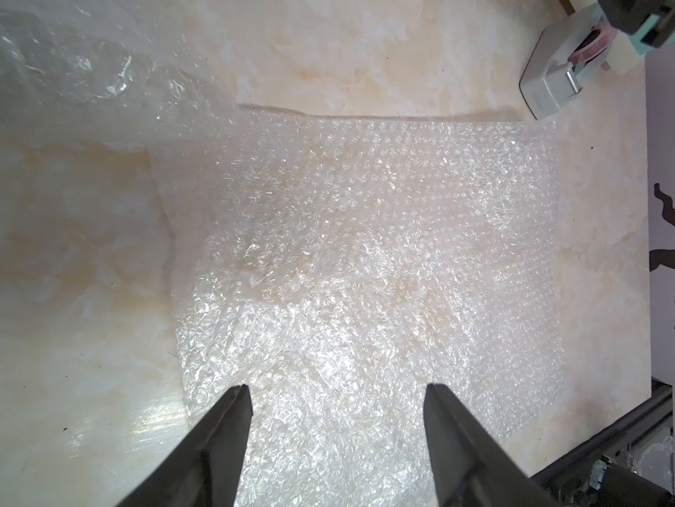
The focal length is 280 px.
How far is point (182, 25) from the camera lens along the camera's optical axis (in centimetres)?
15.9

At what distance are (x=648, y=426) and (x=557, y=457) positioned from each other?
0.255 m

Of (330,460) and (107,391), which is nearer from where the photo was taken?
(107,391)

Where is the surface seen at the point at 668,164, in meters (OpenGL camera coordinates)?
(0.585, 0.147, -0.505)

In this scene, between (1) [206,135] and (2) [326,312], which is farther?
(2) [326,312]

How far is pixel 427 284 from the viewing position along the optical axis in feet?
0.814

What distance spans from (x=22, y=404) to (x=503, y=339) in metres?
0.359

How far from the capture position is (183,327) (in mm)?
162

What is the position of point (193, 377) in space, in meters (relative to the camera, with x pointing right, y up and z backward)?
(-0.084, -0.067, -0.165)

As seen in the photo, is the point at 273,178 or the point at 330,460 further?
the point at 330,460

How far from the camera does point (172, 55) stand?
0.157 meters

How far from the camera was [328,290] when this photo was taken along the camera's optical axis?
0.204 meters

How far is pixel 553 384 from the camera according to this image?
34.1 centimetres

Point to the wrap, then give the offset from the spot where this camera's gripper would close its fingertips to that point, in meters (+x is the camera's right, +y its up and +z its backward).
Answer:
[365,264], offset (0.023, 0.041, -0.122)

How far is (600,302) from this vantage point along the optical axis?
39.7 centimetres

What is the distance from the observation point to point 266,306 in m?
0.184

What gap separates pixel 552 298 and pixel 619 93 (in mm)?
340

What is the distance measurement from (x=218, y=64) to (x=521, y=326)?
1.167 ft
